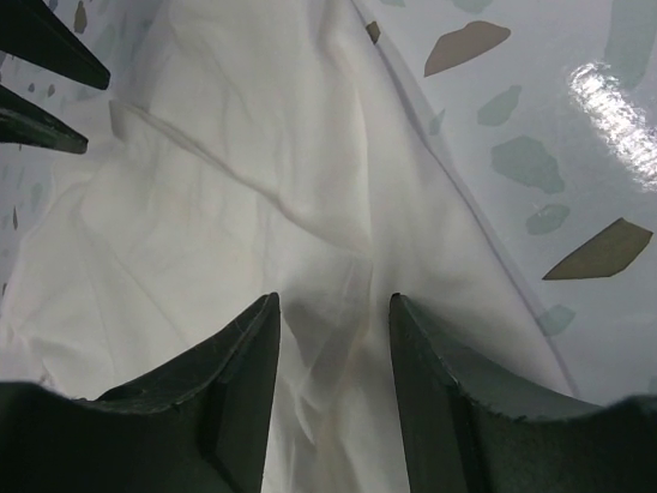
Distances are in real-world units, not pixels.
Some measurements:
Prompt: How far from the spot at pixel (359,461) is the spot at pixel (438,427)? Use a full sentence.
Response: The spot at pixel (438,427) and the spot at pixel (359,461) sit about 8 centimetres from each other.

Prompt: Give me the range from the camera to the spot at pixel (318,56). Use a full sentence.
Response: The picture puts the spot at pixel (318,56) at a depth of 17 centimetres.

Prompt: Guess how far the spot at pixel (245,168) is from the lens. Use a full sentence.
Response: By my estimate, the spot at pixel (245,168) is 19 centimetres from the camera.

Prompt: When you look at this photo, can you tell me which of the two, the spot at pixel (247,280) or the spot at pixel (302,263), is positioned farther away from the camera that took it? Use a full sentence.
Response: Given the spot at pixel (247,280) and the spot at pixel (302,263), the farther one from the lens is the spot at pixel (247,280).

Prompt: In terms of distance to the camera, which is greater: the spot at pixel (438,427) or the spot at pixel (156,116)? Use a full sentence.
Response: As for the spot at pixel (438,427) and the spot at pixel (156,116), the farther away is the spot at pixel (156,116).

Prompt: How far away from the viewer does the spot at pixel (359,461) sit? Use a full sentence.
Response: The spot at pixel (359,461) lies at roughly 15 centimetres from the camera.

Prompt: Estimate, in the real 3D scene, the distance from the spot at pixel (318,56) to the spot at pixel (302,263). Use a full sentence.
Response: The Euclidean distance from the spot at pixel (318,56) to the spot at pixel (302,263) measures 7 centimetres.

